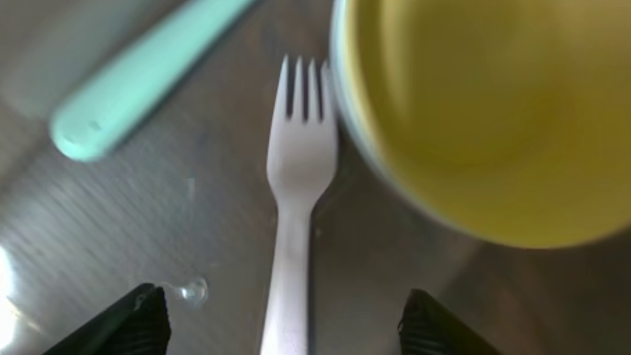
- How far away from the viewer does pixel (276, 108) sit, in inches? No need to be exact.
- Somewhere near 7 in.
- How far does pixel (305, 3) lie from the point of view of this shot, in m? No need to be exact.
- I'd estimate 0.17 m.
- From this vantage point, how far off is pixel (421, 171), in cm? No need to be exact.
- 15 cm from the camera.
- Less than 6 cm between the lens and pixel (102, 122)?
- no
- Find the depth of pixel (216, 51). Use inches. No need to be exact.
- 7 in.
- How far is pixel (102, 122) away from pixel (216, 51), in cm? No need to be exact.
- That's roughly 5 cm.
